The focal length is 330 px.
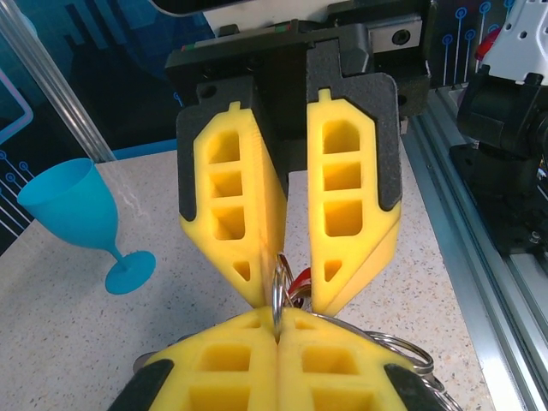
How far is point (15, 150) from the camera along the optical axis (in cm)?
63.3

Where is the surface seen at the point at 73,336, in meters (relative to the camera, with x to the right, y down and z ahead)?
(-0.250, 0.163, 0.410)

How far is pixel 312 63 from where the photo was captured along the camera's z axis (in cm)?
10.3

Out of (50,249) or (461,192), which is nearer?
(461,192)

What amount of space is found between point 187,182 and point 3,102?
729mm

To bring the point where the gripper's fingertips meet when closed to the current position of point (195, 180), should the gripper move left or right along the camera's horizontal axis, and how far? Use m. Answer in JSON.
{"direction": "left", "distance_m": 0.026}

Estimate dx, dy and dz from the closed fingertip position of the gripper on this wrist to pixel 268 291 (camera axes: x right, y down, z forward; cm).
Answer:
(-0.3, -0.9, 0.3)

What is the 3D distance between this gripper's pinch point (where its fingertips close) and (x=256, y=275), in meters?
0.02

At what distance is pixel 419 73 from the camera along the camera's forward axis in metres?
0.12

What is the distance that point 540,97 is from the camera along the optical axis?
29.8 cm

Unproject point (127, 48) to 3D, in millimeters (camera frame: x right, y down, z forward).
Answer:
(-295, -314, 663)

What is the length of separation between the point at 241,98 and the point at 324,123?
0.099 feet

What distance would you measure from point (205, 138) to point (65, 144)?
2.594 feet

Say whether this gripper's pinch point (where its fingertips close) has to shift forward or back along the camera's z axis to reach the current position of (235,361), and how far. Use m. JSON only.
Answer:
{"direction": "back", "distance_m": 0.020}

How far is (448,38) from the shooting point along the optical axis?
587 millimetres

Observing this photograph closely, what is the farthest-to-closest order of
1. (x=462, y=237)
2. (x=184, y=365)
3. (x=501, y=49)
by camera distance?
(x=462, y=237)
(x=501, y=49)
(x=184, y=365)

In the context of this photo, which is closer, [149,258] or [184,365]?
[184,365]

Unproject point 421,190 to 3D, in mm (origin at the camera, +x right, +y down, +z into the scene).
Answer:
(203, -20, 456)

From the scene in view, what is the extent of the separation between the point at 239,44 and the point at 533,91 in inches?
12.17

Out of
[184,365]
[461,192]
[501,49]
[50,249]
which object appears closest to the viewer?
[184,365]

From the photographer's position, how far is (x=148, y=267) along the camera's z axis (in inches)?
18.38

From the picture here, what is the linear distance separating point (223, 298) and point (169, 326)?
0.230 feet

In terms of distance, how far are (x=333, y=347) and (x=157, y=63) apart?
28.79 inches

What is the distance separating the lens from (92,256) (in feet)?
1.70

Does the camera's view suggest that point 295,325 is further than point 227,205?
No

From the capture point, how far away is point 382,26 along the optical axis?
11.1 cm

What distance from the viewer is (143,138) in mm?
802
